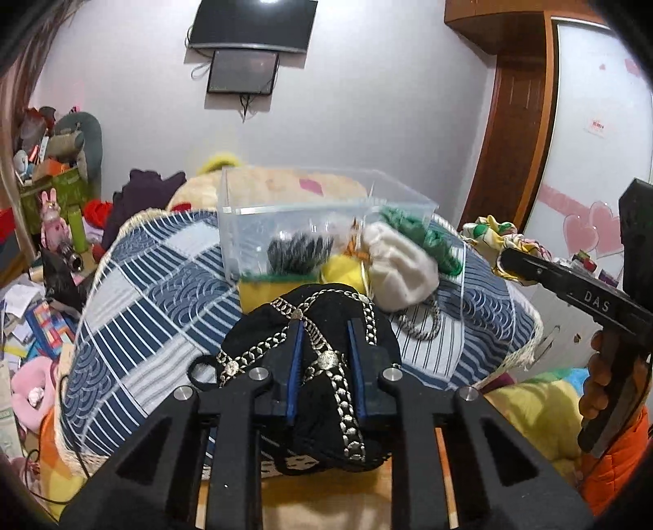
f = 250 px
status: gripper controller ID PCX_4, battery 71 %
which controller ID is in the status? The controller ID is PCX_4.
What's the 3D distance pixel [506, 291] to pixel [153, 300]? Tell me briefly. I'd say 41.2 cm.
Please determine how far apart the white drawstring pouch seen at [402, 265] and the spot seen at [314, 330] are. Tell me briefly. It comes to 11.2 cm.
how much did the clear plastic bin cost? I can't tell the price of the bin from a photo.
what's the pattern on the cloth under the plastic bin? It's a blue and white patchwork-style print with stripes and wave-like arcs.
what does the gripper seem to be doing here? Picking up or placing a black cloth item
